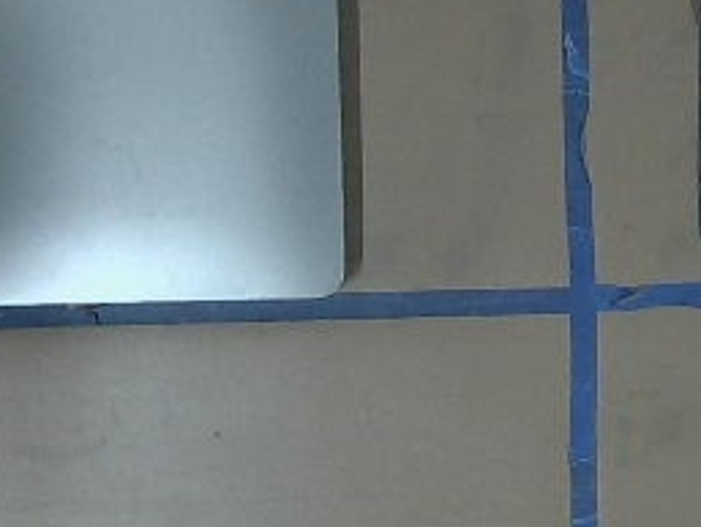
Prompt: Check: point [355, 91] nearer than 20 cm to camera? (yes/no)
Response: no

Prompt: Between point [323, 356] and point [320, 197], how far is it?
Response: 6.0 cm

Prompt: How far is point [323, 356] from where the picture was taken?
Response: 48.0 cm

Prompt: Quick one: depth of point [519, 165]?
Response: 46.7 cm

